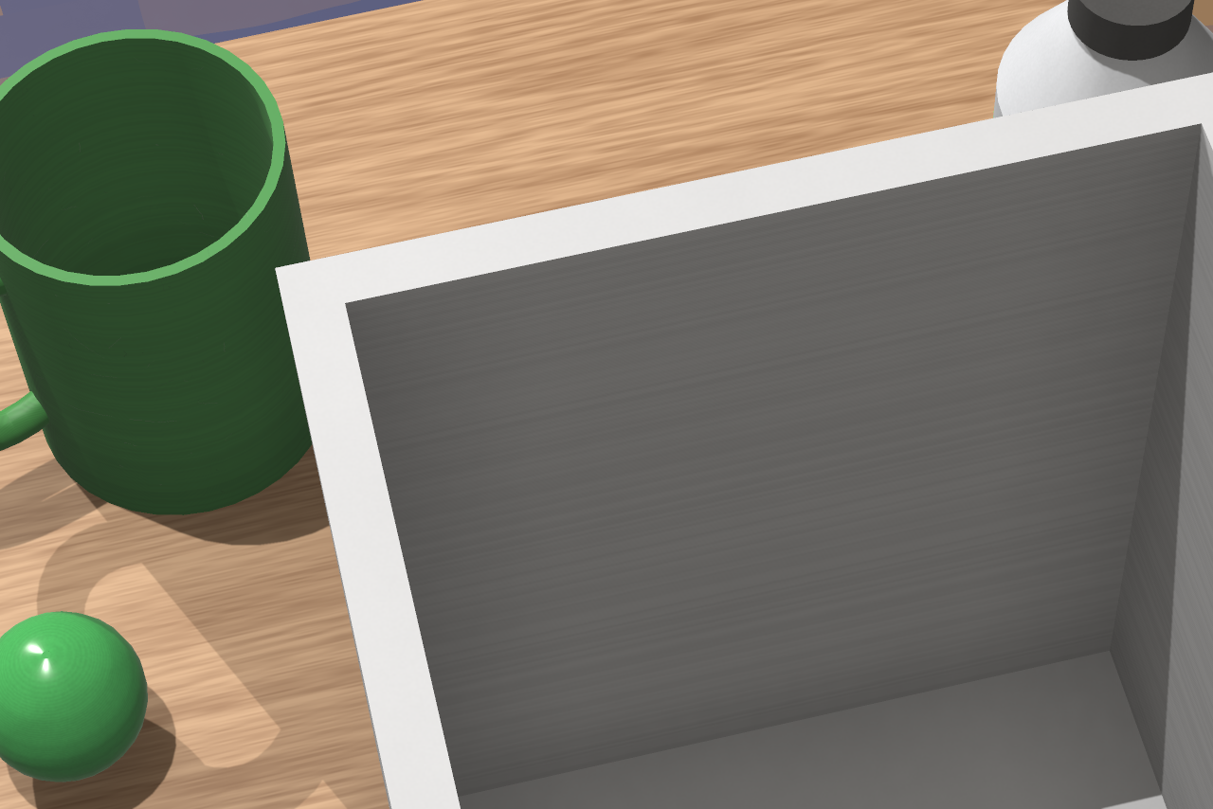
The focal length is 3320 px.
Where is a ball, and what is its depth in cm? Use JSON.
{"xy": [68, 696], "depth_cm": 81.3}
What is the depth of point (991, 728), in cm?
83.9
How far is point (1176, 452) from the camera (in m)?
0.74
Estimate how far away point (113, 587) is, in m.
0.88
